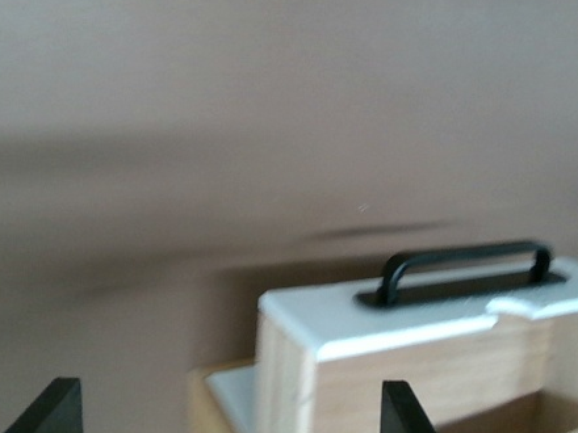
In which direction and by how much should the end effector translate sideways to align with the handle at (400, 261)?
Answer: right: 106 millimetres
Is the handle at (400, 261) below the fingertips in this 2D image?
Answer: no
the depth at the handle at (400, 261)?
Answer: 362 millimetres
